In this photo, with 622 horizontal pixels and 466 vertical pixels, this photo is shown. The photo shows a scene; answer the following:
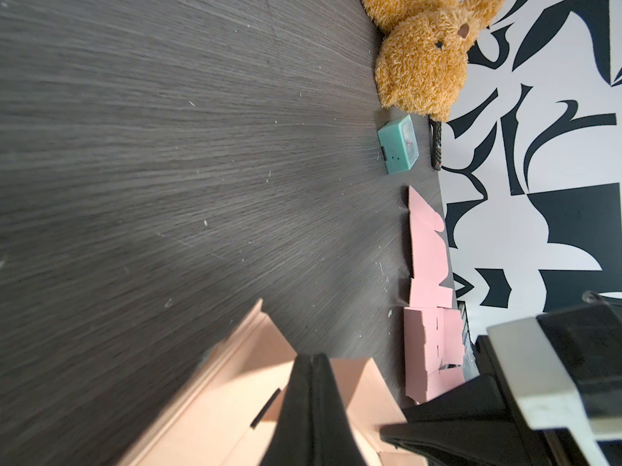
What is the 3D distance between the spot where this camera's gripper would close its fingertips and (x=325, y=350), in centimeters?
14.0

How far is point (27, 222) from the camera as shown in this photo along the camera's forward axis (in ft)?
0.306

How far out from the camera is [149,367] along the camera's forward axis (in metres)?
0.122

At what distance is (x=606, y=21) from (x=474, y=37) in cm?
34.3

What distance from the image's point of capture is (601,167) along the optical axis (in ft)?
1.624

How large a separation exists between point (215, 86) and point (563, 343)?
0.208 m

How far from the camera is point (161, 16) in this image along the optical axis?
132 millimetres

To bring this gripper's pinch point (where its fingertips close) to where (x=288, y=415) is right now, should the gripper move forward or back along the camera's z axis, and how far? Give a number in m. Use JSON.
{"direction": "back", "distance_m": 0.029}

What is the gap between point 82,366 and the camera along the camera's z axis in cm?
10.4

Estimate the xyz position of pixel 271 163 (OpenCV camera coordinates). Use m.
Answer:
(-0.028, -0.048, 0.189)

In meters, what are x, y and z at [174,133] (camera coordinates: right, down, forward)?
(-0.072, -0.050, 0.135)

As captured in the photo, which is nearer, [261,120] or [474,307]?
[261,120]

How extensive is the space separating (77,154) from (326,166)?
18.1 cm

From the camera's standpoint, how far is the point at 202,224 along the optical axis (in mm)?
145

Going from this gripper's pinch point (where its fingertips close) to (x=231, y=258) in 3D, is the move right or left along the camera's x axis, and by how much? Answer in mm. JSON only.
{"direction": "left", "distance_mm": 47}

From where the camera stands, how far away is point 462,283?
70.2 cm

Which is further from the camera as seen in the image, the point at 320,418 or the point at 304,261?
the point at 304,261

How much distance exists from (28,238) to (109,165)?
3.8 centimetres

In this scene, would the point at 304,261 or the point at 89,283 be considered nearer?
the point at 89,283

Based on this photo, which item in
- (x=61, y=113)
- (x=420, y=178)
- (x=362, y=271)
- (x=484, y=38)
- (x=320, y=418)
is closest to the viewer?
(x=320, y=418)

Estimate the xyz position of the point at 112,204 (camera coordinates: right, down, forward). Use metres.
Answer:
(-0.087, -0.012, 0.113)

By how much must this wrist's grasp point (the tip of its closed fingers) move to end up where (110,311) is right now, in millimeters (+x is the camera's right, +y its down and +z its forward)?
(-84, -16, 15)

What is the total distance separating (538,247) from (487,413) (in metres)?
0.588

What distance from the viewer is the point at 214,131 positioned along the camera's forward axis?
6.05 inches

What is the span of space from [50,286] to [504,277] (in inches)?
31.02

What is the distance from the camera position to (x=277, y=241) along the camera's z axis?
190 millimetres

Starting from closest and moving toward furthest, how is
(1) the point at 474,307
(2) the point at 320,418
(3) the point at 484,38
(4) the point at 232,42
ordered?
(2) the point at 320,418, (4) the point at 232,42, (3) the point at 484,38, (1) the point at 474,307
